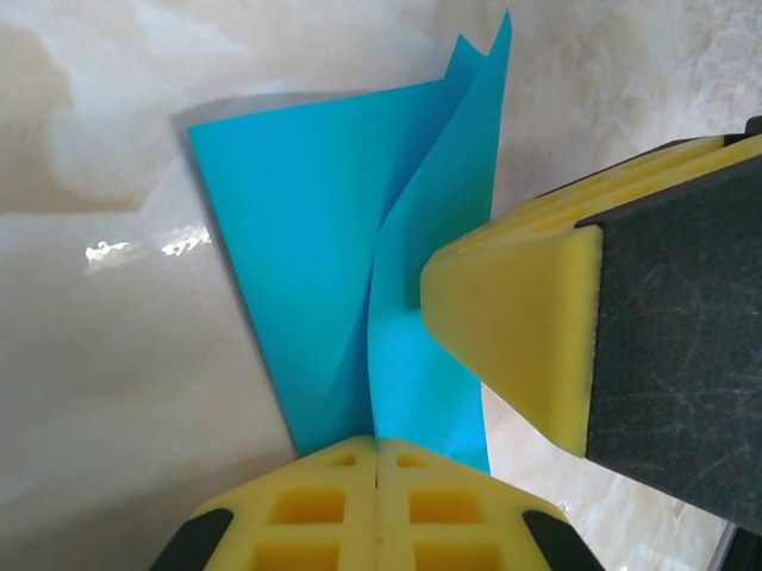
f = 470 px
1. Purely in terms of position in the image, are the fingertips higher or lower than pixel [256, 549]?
The fingertips are higher in the image.
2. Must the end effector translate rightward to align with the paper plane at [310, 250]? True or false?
False.
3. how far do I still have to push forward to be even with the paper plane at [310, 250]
It's 0.6 centimeters.
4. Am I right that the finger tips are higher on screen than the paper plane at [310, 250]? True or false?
False.
